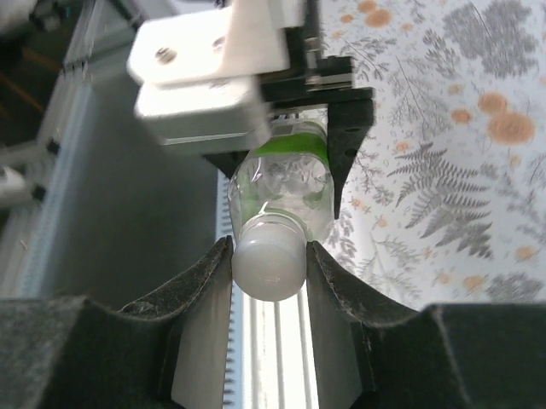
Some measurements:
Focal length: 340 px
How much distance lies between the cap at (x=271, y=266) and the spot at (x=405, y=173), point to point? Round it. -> Somewhere around 33 centimetres.
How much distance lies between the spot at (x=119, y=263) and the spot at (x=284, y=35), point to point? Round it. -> Somewhere around 51 centimetres.
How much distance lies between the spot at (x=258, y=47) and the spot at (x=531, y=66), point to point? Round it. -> Somewhere around 48 centimetres.
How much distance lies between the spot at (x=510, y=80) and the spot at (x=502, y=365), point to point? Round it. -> Somewhere around 51 centimetres.
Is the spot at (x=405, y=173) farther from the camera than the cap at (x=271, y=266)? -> yes
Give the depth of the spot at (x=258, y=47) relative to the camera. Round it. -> The spot at (x=258, y=47) sits about 9 centimetres away.
